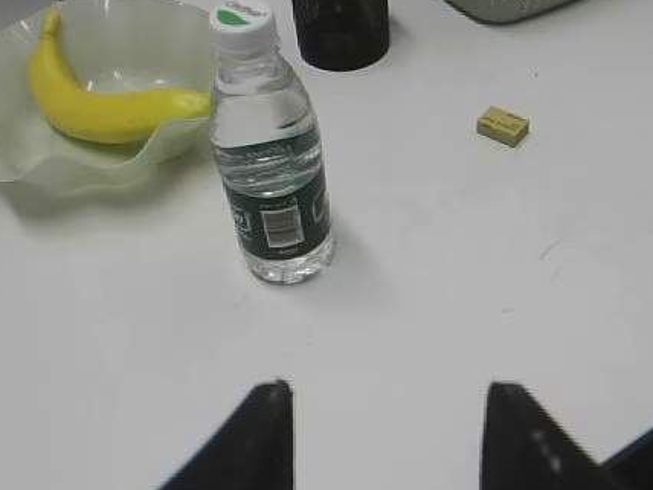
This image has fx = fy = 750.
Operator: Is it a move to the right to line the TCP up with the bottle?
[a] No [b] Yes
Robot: [a] No
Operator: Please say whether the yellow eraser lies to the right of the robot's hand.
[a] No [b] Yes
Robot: [b] Yes
